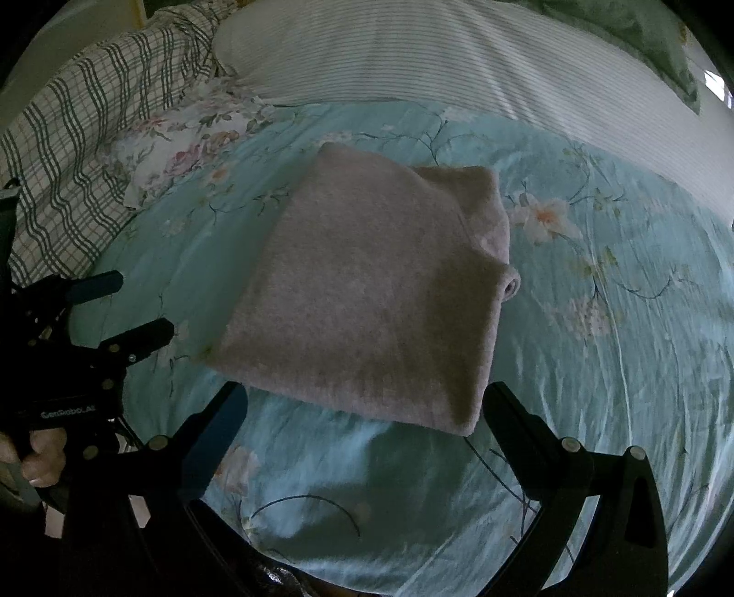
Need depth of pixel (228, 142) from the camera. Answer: around 0.53 m
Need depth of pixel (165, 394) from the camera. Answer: around 0.20 m
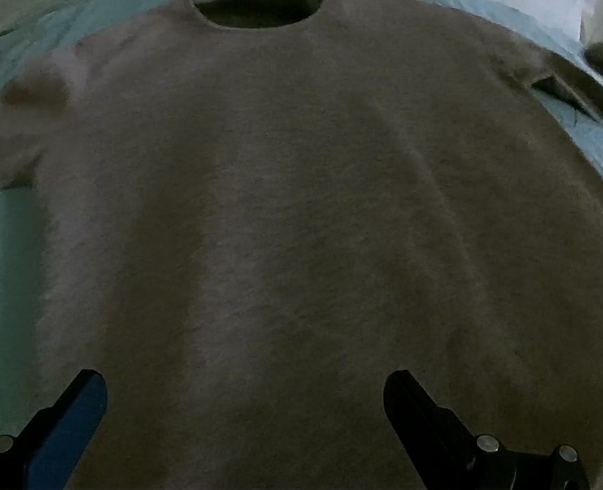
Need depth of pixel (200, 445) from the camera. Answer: around 0.12 m
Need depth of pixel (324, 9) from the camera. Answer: around 0.32 m
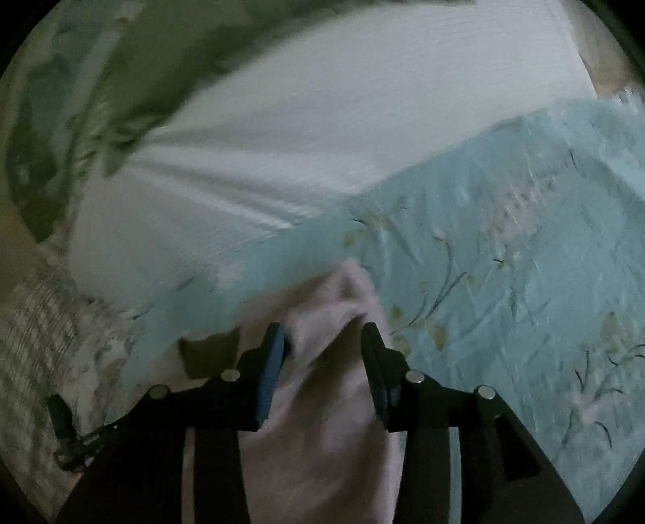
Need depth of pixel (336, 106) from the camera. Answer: around 0.28 m
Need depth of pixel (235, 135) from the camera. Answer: around 0.30 m
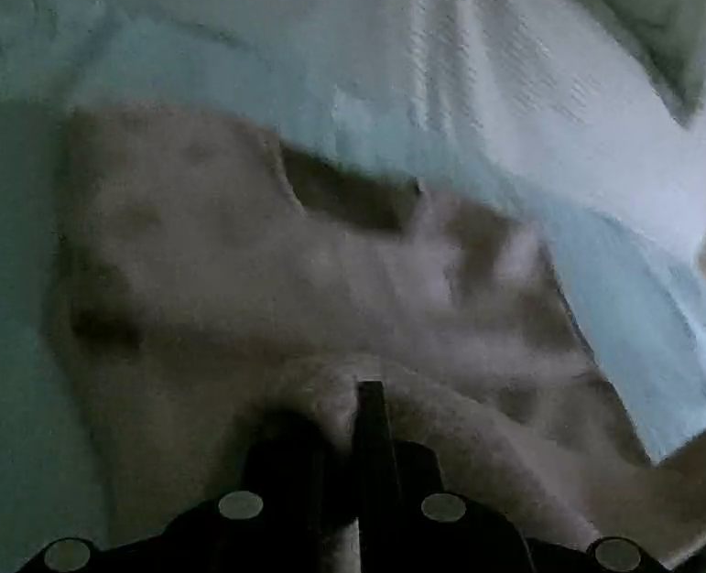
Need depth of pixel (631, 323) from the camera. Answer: around 0.64 m
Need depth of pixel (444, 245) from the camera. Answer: around 0.55 m
